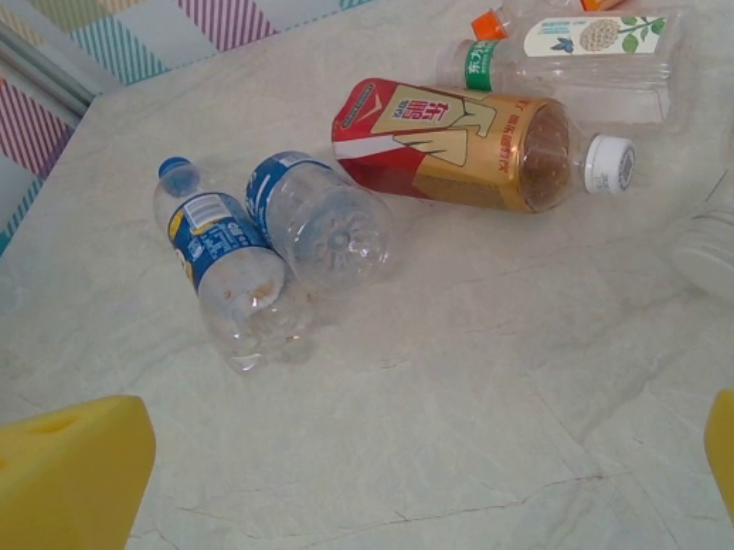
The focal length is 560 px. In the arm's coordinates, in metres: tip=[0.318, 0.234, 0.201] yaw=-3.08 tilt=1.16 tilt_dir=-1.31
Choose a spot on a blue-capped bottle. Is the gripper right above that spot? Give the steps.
Blue-capped bottle: pixel (322, 223)
Spot straight below the gripper: (618, 549)
Error right in the image: about -0.114 m
Error up in the image: about 0.154 m
Image right, in the arm's axes = (cos(yaw), sin(yaw)) = (cos(-3.08), sin(-3.08)) = (-0.998, -0.062)
Image up, in the arm's axes = (-sin(yaw), cos(yaw)) = (0.062, -0.998)
Move = error right * image right + error up * image up = -0.114 * (-0.998, -0.062) + 0.154 * (0.062, -0.998) = (0.123, -0.147) m
Goal = tip + move = (0.318, 0.234) + (0.123, -0.147) = (0.441, 0.087) m
Distance to move = sqrt(0.123^2 + (-0.147)^2) = 0.192 m
Lined up (within 0.02 m)? 0.192 >= 0.02, so no
